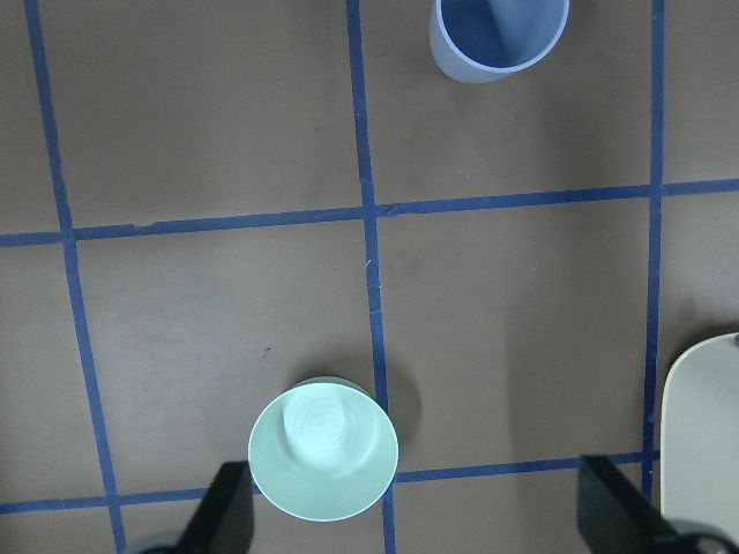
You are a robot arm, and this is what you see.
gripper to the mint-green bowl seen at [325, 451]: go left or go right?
left
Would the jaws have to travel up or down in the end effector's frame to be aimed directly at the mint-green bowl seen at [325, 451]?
down
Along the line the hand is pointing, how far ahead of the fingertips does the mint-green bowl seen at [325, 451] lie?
roughly 298 mm
